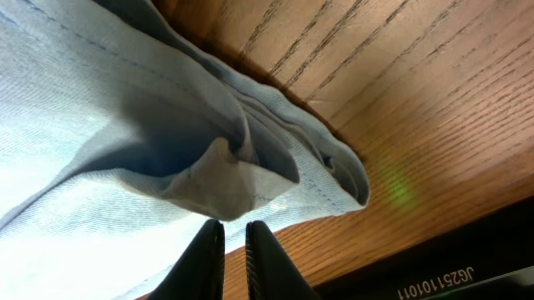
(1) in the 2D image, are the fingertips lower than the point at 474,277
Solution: No.
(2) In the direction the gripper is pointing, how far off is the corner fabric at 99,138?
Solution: The approach depth from the fingertips to the corner fabric at 99,138 is about 2.7 cm.
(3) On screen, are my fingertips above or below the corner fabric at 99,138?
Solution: The fingertips appear below the corner fabric at 99,138 in the photo.
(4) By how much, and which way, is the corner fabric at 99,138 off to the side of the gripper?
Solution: Measured left/right from the fingertips, the corner fabric at 99,138 sits 4.6 cm left.
